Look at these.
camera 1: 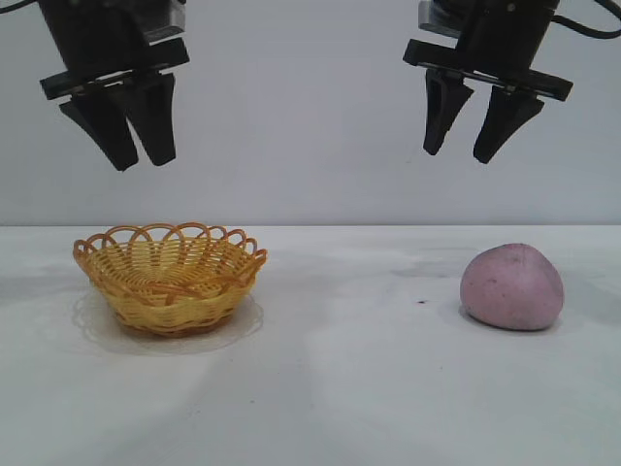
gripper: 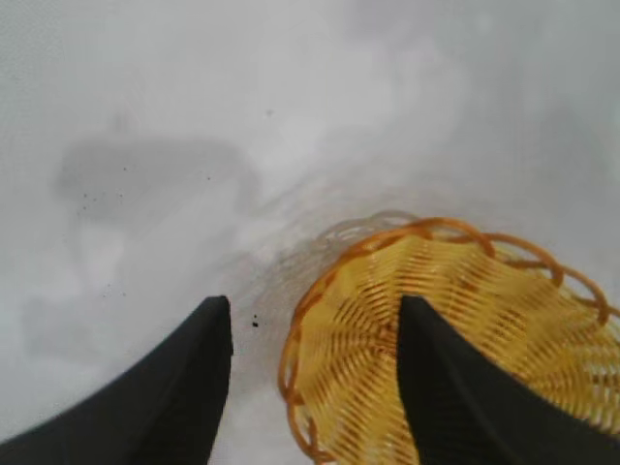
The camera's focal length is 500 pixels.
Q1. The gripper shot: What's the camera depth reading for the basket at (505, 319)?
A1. 21.7 cm

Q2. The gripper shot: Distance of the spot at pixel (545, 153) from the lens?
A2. 23.6 cm

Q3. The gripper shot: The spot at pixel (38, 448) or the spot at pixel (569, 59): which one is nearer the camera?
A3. The spot at pixel (38, 448)

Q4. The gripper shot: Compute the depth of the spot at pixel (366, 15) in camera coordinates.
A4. 22.6 cm

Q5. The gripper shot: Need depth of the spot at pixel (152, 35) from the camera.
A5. 21.5 cm

